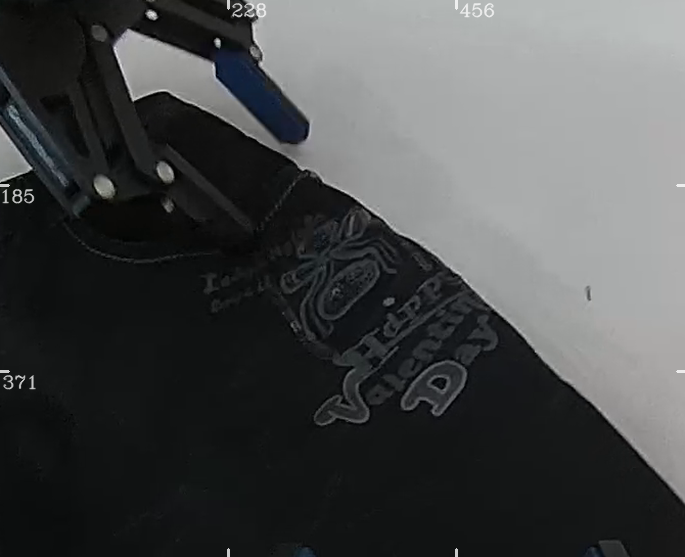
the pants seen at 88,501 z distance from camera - 7 in.
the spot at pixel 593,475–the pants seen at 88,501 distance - 6 in.
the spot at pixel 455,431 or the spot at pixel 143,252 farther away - The spot at pixel 143,252.
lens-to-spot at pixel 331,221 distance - 9 in.
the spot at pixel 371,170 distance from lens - 11 in.
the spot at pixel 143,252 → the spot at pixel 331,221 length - 3 in.
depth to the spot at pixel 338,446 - 7 in.
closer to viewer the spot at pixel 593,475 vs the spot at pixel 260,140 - The spot at pixel 593,475.
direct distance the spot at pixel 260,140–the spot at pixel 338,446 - 7 in.
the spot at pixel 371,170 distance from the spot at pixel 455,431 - 5 in.
